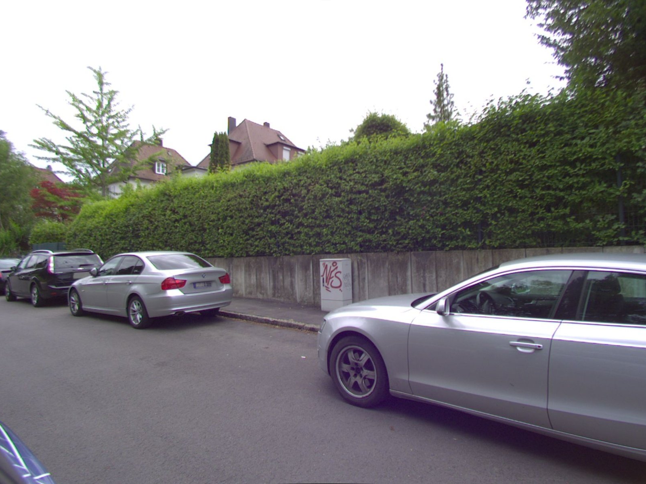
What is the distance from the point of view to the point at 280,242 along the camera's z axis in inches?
388

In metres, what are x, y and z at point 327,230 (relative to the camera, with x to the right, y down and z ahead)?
(0.10, -0.23, 8.82)

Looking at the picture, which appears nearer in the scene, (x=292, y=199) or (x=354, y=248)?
(x=354, y=248)

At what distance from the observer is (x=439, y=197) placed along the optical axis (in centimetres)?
717

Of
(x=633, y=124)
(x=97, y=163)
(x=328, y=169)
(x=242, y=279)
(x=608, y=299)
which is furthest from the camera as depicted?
(x=97, y=163)

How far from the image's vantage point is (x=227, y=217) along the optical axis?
11401 millimetres

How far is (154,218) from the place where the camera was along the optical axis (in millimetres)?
13697

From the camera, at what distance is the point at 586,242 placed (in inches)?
234

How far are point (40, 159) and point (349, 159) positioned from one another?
90.0 feet

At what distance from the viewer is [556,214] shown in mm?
5967

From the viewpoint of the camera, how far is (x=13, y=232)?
87.2ft

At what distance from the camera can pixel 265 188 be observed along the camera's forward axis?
10565mm

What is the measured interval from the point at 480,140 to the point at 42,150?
102 feet

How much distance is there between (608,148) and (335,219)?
5108mm

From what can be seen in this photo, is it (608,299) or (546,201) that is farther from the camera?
(546,201)

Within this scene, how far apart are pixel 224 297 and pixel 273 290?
2106 mm

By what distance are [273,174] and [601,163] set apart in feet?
23.1

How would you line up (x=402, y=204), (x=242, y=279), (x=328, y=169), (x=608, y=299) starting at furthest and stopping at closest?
(x=242, y=279), (x=328, y=169), (x=402, y=204), (x=608, y=299)

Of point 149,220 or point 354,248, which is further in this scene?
point 149,220

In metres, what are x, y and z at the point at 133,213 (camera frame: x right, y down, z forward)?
(-6.84, -1.01, 14.68)

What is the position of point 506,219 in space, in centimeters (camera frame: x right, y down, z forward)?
(296, -36, 645)

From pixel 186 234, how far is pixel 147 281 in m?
5.27

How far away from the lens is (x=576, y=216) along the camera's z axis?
5837 mm
